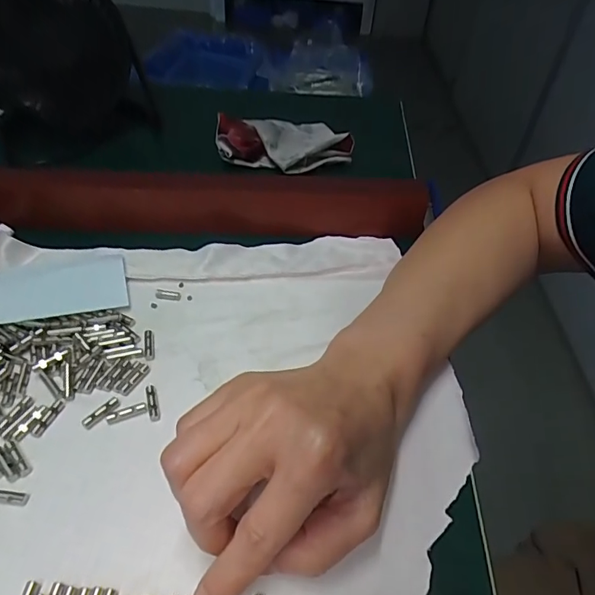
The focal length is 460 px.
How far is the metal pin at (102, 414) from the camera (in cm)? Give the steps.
Edge pixels: (83, 426), (118, 399)
Physical size ~ 2.3 cm
Size in the image = sqrt((118 - 83)**2 + (426 - 399)**2) = 44 px
Distance = focal length * physical size / size in the image = 460 * 2.3 / 44 = 24.0 cm
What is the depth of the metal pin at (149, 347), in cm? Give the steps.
Edge pixels: (149, 329), (149, 360)
Physical size ~ 1.8 cm
Size in the image = 360 - 329 = 31 px
Distance = focal length * physical size / size in the image = 460 * 1.8 / 31 = 26.7 cm
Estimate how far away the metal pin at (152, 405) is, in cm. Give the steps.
Edge pixels: (149, 384), (155, 421)
Physical size ~ 2.0 cm
Size in the image = sqrt((155 - 149)**2 + (421 - 384)**2) = 37 px
Distance = focal length * physical size / size in the image = 460 * 2.0 / 37 = 24.9 cm
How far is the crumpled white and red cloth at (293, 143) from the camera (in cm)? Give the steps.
Edge pixels: (215, 139), (352, 153)
Physical size ~ 13.2 cm
Size in the image = sqrt((352 - 215)**2 + (153 - 139)**2) = 138 px
Distance = focal length * physical size / size in the image = 460 * 13.2 / 138 = 44.0 cm
